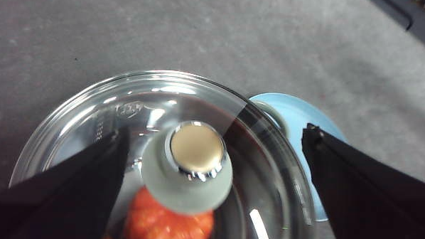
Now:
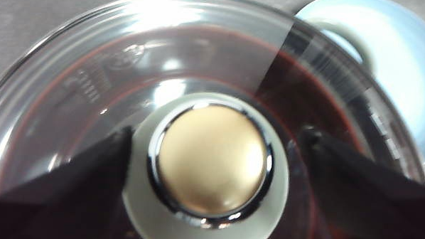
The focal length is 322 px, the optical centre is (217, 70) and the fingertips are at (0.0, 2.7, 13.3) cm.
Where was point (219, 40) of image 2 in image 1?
[194, 105]
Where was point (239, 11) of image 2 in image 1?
[210, 89]
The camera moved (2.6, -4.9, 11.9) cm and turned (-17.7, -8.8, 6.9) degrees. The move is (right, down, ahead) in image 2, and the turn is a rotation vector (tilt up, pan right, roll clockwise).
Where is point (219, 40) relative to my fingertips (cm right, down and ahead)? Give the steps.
In image 1: (194, 105)
Lens distortion: small
Corrected for the turn = (194, 105) rotated by (17.7, 8.8, -6.9) degrees = (242, 4)
Shift in y = 4 - 40 = -36 px
Pixels from centre = 4 - 70 = -66 px
Depth = (focal length · move down - pixels from centre · move ahead) / shift = (322 · (-4.9) - (-66) · 11.9) / (-36) = (-1577.8 - (-785.4)) / (-36) = -792.4 / (-36) = 22.0 cm
Right of the camera = (x - centre x) · depth / focal length = (219 - 217) · 22.0 / 322 = 0.1 cm
Down from the camera = (y - centre y) · depth / focal length = (40 - 70) · 22.0 / 322 = -2.0 cm
Offset = (right, down, depth) - fingertips = (0.1, -2.0, 22.0) - (0.0, 2.7, 13.3) = (0.1, -4.7, 8.7) cm
Between the fingers? no
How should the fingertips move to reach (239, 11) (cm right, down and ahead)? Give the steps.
In image 1: (210, 89)
Lens distortion: small
Corrected for the turn = (210, 89) rotated by (17.7, 8.8, -6.9) degrees = (257, -15)
Shift in y = -15 - 11 = -26 px
Pixels from centre = -15 - 70 = -85 px
Depth = (focal length · move down - pixels from centre · move ahead) / shift = (322 · (-4.9) - (-85) · 11.9) / (-26) = (-1577.8 - (-1011.5)) / (-26) = -566.3 / (-26) = 21.8 cm
Right of the camera = (x - centre x) · depth / focal length = (239 - 217) · 21.8 / 322 = 1.5 cm
Down from the camera = (y - centre y) · depth / focal length = (11 - 70) · 21.8 / 322 = -4.0 cm
Offset = (right, down, depth) - fingertips = (1.5, -4.0, 21.8) - (0.0, 2.7, 13.3) = (1.5, -6.7, 8.5) cm
Between the fingers? no
